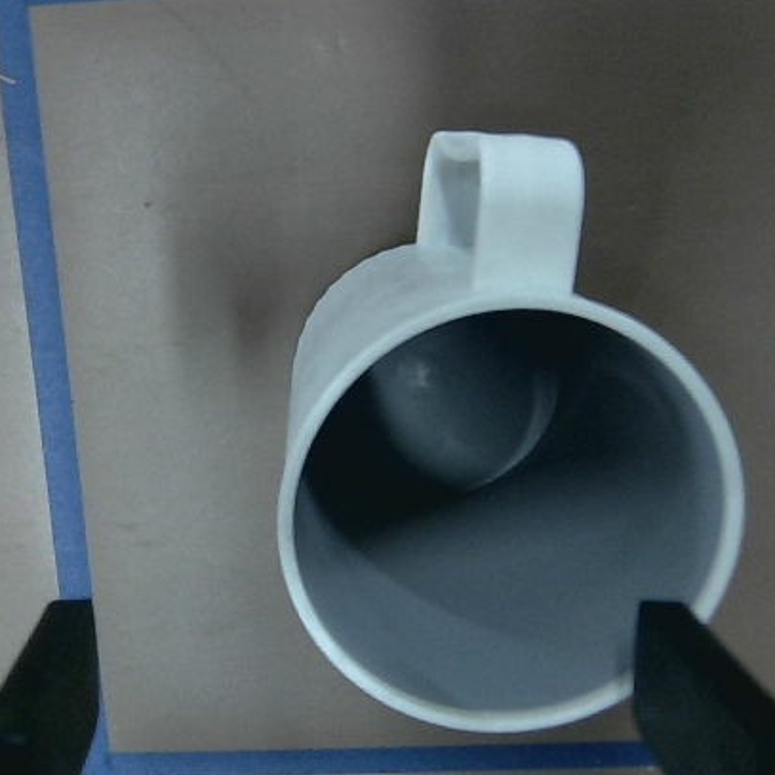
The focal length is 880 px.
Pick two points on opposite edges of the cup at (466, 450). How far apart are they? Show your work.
Physical size ~ 8.6 cm
Opposite edges: (280, 555), (664, 341)
Apparent size = sqrt((664 - 280)**2 + (555 - 341)**2) = 440 px
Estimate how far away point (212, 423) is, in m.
0.258
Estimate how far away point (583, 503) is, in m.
0.219
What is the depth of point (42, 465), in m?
0.263
